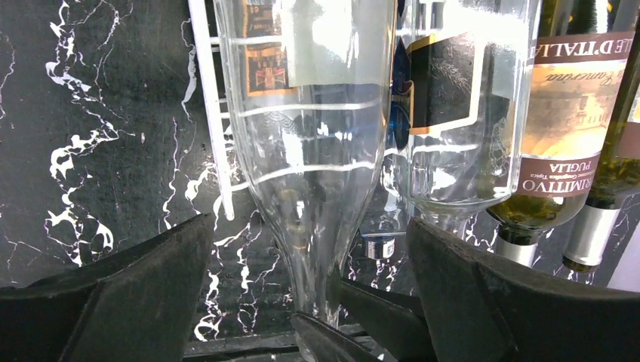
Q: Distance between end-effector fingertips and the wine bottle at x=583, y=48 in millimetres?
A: about 187 mm
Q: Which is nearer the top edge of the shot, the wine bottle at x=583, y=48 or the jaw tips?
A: the wine bottle at x=583, y=48
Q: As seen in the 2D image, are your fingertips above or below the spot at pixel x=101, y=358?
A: above
